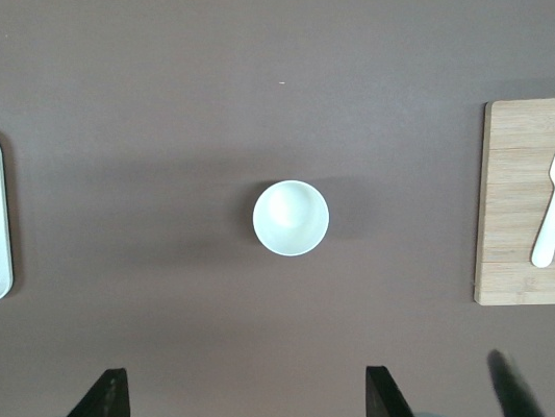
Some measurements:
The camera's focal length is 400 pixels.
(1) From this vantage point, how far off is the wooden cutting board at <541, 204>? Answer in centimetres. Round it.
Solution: Maybe 46 cm.
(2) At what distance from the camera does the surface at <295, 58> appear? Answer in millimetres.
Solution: The surface at <295, 58> sits about 456 mm away.
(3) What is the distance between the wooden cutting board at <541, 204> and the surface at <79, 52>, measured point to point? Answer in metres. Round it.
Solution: roughly 0.56 m
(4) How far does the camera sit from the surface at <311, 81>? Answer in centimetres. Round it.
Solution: Looks like 46 cm.
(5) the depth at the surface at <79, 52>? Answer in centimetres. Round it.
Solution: About 46 cm.
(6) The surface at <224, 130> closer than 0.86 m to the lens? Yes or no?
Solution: yes
